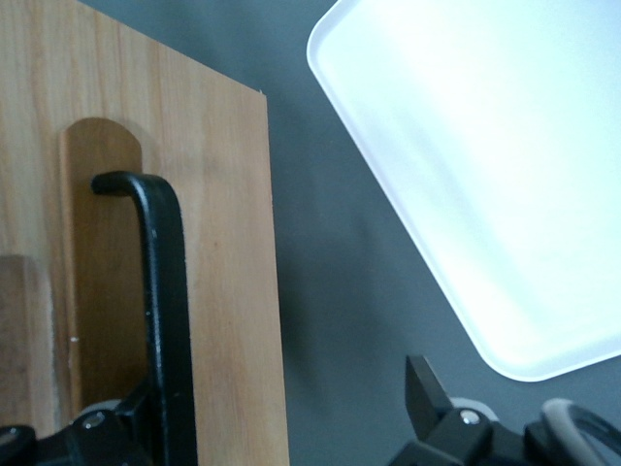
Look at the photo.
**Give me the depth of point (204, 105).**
7.9 in

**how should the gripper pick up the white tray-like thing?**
grip it gently by its raised rim and keep it level as you lift.

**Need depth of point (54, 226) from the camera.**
5.3 in

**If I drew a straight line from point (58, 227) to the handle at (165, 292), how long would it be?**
2.1 in

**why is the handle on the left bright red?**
it isn't red, it's black

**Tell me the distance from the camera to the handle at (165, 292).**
4.7 in

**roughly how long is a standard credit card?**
a standard credit card is about 8.6 cm long.

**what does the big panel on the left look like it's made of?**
light-coloured wood

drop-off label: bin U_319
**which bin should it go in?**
bin U_319

